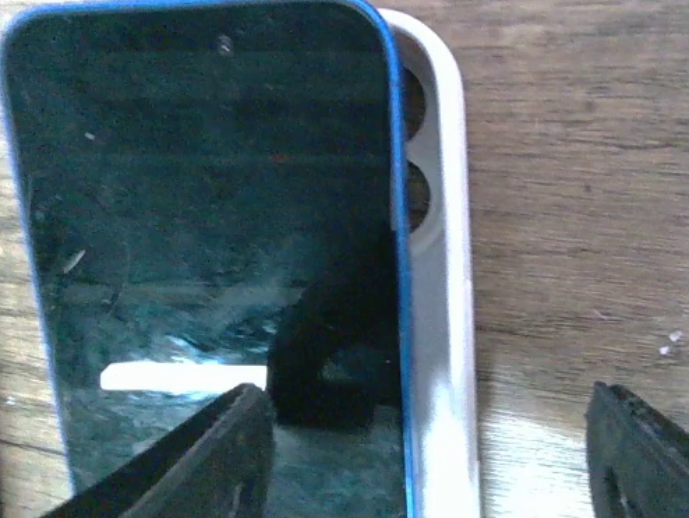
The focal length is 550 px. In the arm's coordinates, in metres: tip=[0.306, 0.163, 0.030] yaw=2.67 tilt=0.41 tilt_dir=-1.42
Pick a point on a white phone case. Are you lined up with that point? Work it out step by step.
White phone case: pixel (444, 409)
Going straight down, the gripper lands at: (447, 384)
Gap right in the picture: about -0.001 m
Gap up in the picture: about -0.005 m
Picture right, in the arm's axes = (cos(yaw), sin(yaw)) = (cos(2.67), sin(2.67)) = (-0.891, 0.454)
Picture up, in the arm's axes = (-sin(yaw), cos(yaw)) = (-0.454, -0.891)
Move = gap right * picture right + gap up * picture up = -0.001 * (-0.891, 0.454) + (-0.005) * (-0.454, -0.891) = (0.003, 0.004) m
Goal = tip + move = (0.306, 0.163) + (0.003, 0.004) = (0.309, 0.167) m
Distance to move = sqrt(0.003^2 + 0.004^2) = 0.005 m
Lined up (within 0.02 m)? 0.005 < 0.02, so yes
